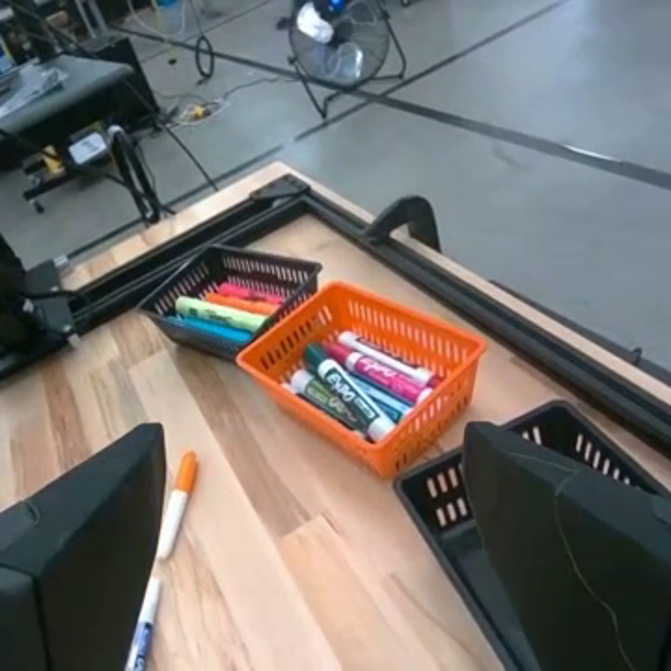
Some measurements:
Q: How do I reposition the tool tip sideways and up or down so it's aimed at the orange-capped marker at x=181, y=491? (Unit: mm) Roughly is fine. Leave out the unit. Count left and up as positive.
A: [66, -210]
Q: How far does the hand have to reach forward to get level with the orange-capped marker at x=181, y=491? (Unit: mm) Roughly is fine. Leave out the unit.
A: 285
